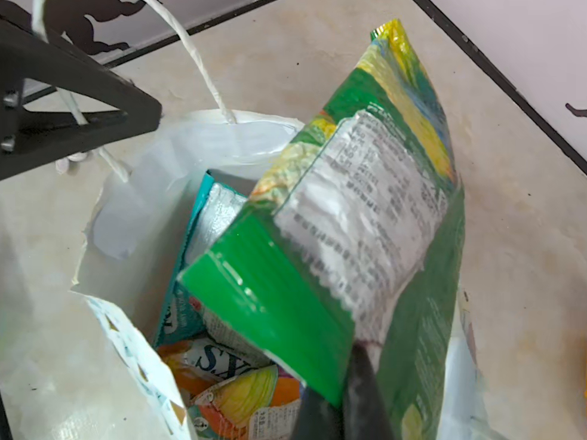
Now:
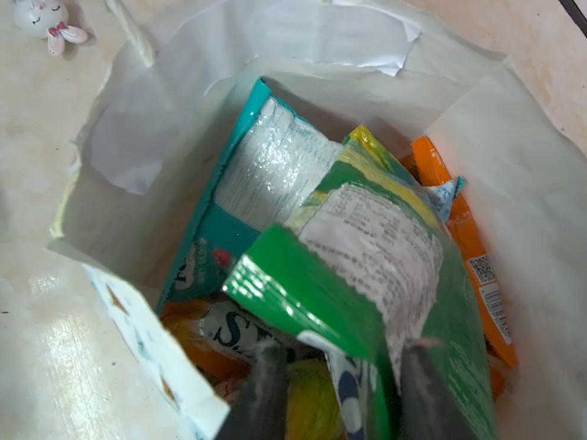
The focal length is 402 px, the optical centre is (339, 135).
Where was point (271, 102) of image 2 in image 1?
[216, 186]
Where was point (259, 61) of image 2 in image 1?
[203, 163]
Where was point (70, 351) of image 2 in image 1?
[89, 413]
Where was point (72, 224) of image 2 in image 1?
[87, 280]
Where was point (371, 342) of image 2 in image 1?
moved
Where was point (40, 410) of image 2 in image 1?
out of view
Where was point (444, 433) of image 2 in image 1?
on the gripper
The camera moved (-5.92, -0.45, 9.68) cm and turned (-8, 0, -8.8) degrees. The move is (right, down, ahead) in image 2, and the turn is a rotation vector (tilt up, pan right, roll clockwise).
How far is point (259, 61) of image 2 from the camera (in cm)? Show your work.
In image 1: (203, 163)
Lens distortion: small
Without the rotation = (203, 163) rotated by (8, 0, 8.8) degrees = (204, 86)
Parallax in x = 204 − 259 = -55 px
Pixels from centre = 204 − 339 = -135 px
Depth = (focal length × move right − pixels from centre × move ahead) / parallax = (402 × (-5.92) − (-135) × 9.68) / (-55) = (-2379.84 − (-1306.8)) / (-55) = -1073.04 / (-55) = 19.5 cm
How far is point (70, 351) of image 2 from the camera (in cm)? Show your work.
In image 1: (89, 413)
Lens distortion: small, but non-square pixels can throw off triangulation
Estimated depth ≈ 31.2 cm
